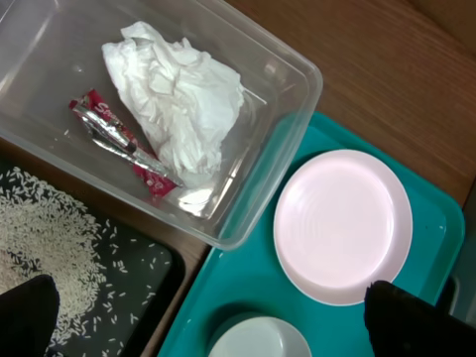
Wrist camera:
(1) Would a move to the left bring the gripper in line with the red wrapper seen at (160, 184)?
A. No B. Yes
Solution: B
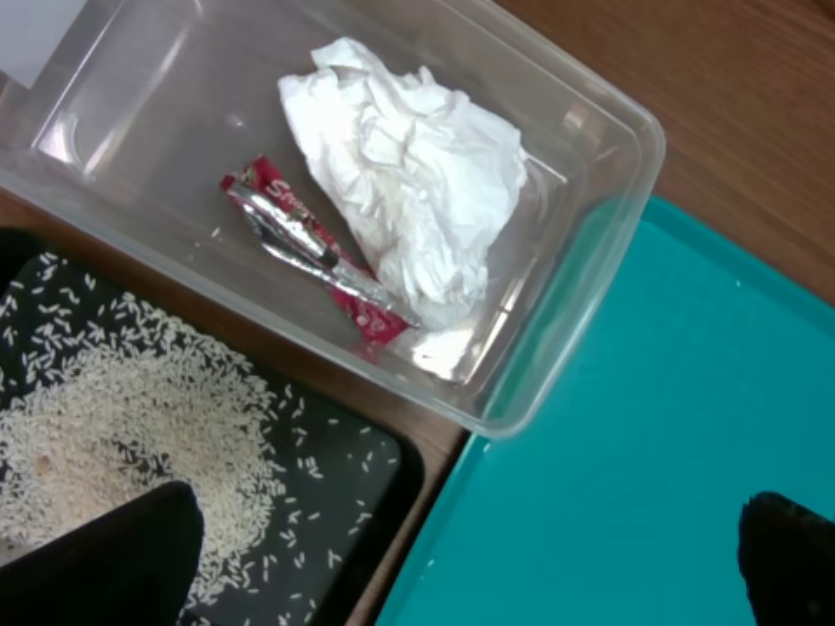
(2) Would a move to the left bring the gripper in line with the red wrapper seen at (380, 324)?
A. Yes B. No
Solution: A
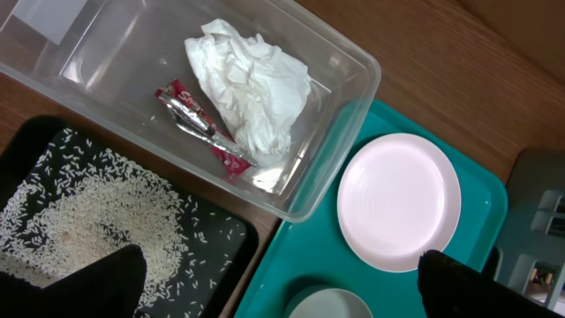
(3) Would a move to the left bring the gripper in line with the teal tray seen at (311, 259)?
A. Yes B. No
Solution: B
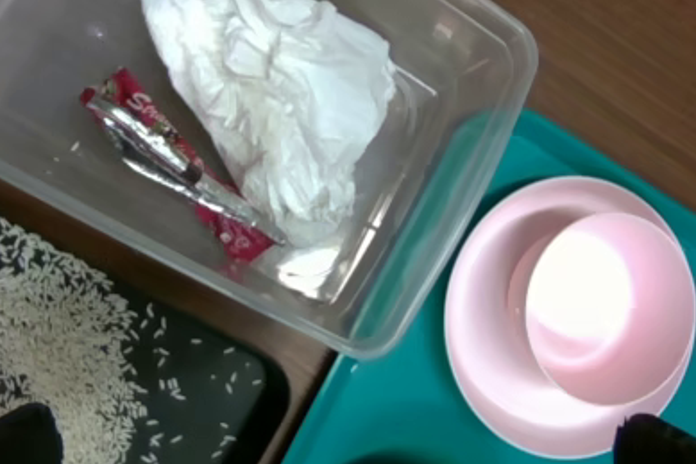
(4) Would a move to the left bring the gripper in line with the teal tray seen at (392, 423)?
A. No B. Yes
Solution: A
